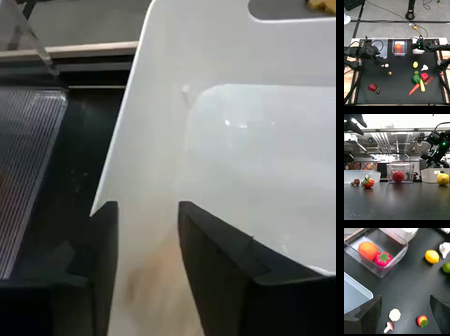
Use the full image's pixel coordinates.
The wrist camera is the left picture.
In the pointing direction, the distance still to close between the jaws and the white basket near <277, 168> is 2.3 inches.
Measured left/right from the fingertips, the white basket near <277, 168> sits 2.9 inches right.
